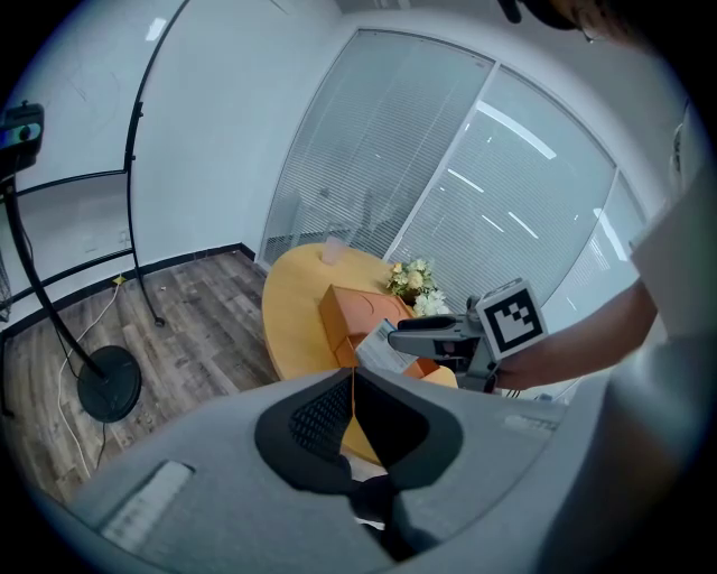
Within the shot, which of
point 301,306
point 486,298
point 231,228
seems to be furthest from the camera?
point 231,228

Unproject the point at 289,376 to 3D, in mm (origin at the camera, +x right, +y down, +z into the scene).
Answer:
(-120, 162, 267)

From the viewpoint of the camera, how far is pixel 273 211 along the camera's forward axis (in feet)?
4.620

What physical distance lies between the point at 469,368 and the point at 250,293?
156.0 cm

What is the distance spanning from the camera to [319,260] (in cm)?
66.2

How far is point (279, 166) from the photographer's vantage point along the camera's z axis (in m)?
1.222

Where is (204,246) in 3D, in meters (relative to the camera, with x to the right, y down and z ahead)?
(-1.459, -0.373, 1.263)

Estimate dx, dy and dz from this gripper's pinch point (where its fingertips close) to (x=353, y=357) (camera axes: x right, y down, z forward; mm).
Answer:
(-16, 81, 191)

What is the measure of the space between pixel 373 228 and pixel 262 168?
1.204 meters

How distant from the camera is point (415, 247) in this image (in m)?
1.080

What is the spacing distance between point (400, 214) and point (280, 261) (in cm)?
84.4

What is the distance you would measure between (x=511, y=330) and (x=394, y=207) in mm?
1078

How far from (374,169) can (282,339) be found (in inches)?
45.57

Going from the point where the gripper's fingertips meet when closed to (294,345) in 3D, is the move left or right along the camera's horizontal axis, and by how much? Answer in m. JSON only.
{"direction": "left", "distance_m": 0.137}

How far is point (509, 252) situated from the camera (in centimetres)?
85.6

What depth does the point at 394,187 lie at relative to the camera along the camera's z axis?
1004mm

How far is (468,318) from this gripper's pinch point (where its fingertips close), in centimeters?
15.1

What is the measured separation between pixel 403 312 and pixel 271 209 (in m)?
1.535

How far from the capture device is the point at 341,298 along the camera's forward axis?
0.400 m

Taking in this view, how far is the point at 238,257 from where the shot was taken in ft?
5.172

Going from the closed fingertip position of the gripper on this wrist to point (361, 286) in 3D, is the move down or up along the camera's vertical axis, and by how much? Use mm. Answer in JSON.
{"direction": "up", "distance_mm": 48}

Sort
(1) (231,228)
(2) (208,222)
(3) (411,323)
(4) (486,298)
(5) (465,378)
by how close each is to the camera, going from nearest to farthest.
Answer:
(4) (486,298) < (5) (465,378) < (3) (411,323) < (2) (208,222) < (1) (231,228)

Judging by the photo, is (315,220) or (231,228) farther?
(231,228)

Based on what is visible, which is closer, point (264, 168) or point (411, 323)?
point (411, 323)

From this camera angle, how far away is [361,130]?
93.6 cm

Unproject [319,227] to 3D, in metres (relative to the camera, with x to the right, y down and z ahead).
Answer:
(-0.303, -0.468, 1.298)

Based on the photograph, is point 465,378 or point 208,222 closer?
point 465,378
